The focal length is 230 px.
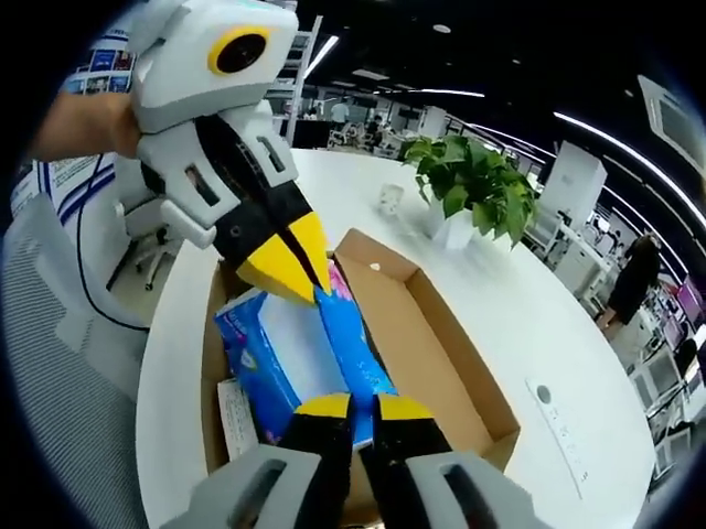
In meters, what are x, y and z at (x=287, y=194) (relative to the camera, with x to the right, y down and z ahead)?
(-0.040, -0.048, 0.114)

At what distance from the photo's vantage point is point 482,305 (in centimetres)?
44.2

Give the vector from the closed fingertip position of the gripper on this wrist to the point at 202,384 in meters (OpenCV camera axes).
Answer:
(-0.138, 0.024, 0.012)

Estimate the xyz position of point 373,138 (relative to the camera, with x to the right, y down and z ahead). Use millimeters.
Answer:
(248, -3354, 4627)

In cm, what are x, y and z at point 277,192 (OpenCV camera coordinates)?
(-4.5, -4.8, 11.0)

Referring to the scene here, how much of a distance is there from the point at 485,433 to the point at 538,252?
3.16 m

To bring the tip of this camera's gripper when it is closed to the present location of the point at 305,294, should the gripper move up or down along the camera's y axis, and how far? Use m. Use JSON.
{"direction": "up", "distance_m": 0.050}

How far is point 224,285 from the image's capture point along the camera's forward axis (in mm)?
263

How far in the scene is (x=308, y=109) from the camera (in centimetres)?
442.2

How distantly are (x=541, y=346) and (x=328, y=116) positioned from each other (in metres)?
6.14

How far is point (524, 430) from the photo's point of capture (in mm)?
234

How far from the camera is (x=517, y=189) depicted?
428 mm

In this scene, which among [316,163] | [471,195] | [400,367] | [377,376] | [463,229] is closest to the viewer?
[377,376]

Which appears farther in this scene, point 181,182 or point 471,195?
point 471,195

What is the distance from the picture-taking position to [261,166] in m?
0.10

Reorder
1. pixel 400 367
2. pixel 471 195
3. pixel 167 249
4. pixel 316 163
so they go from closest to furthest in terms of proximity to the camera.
pixel 400 367
pixel 471 195
pixel 316 163
pixel 167 249

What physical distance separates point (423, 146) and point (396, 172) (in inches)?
31.45

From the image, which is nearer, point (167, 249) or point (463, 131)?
point (167, 249)

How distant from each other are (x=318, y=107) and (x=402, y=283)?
6110 millimetres

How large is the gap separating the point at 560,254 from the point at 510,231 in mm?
3005

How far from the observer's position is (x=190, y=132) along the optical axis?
2.83 inches

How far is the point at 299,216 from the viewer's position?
0.12 m

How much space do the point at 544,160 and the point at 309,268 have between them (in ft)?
21.38

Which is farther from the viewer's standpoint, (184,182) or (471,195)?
(471,195)

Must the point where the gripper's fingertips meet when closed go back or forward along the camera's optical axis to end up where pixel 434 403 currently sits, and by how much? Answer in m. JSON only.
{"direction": "forward", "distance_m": 0.083}

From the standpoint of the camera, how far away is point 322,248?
125mm

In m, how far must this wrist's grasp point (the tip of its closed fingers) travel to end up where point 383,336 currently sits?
0.11
